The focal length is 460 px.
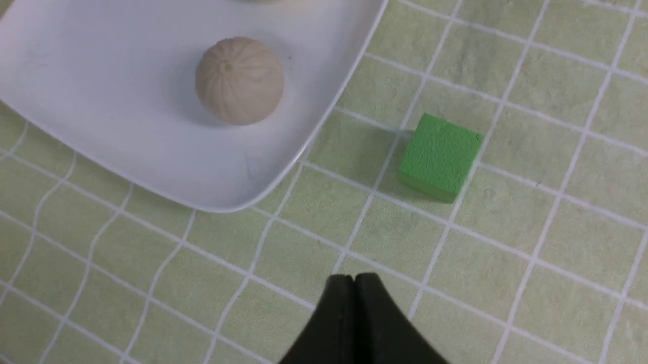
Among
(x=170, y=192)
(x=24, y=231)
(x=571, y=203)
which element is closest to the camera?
(x=571, y=203)

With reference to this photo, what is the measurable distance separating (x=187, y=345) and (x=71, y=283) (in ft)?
0.293

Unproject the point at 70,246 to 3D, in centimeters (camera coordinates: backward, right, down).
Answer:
(-30.0, -17.1, 3.7)

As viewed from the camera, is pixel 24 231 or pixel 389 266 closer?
pixel 389 266

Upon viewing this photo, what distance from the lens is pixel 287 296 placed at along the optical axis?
0.271 metres

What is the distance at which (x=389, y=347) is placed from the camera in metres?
0.080

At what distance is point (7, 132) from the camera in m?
0.324

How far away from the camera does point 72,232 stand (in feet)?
0.990

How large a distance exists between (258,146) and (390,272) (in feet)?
0.369

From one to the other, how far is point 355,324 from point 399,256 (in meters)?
0.176

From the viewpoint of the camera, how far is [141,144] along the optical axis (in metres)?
0.301

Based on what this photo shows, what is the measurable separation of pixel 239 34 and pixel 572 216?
0.764 ft

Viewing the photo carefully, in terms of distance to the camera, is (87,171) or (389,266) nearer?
(389,266)

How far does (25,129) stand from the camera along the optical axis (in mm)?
323

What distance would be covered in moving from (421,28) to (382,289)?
0.752 feet

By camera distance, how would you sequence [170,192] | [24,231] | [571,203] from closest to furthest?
[571,203] < [170,192] < [24,231]

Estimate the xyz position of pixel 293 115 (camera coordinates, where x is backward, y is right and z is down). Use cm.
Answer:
(-28.8, -2.5, -4.7)

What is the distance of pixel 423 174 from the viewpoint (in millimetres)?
238

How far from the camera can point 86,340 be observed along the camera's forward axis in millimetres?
286

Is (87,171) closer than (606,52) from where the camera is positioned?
No

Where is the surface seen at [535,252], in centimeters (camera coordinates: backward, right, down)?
(-25.4, 11.1, 3.4)

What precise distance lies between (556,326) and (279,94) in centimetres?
20.3

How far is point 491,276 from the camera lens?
255 mm
